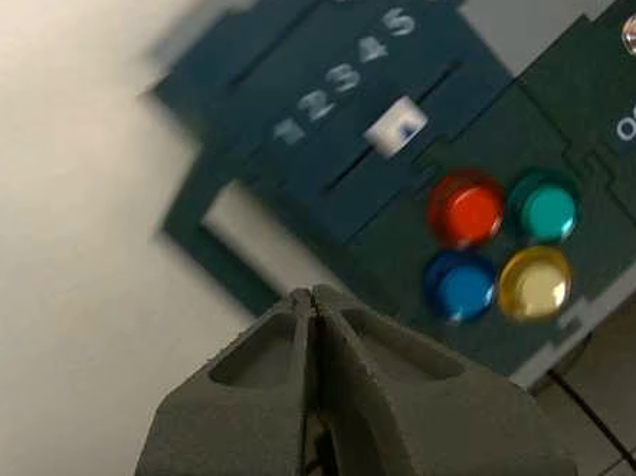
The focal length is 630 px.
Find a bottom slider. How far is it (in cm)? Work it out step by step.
Position in the image: (394, 122)
Opposite edges: (375, 149), (417, 106)
Apparent size = √((417 − 375)² + (149 − 106)²) = 60 px
Physical size ≈ 2.4 cm
Distance from the camera = focal length × physical size / apparent size = 630 × 2.4 / 60 = 25.2 cm
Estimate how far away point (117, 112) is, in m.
0.325
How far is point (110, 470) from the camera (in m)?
0.371
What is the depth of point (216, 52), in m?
0.237
